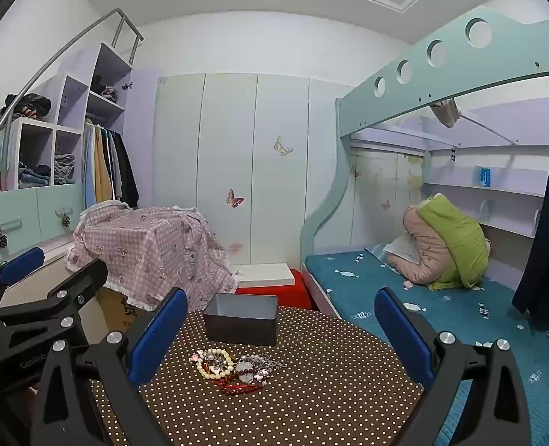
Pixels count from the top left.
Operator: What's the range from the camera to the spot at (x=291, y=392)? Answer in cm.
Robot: Roughly 29.1 cm.
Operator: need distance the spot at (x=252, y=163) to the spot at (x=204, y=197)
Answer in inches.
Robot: Estimated: 16.5 in.
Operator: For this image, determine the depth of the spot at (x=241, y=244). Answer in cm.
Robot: Roughly 170.2 cm.
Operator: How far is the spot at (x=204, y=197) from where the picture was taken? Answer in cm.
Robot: Depth: 160.6 cm.
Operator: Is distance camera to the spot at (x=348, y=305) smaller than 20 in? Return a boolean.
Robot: False
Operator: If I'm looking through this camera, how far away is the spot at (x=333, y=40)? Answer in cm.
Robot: That's 149.3 cm.
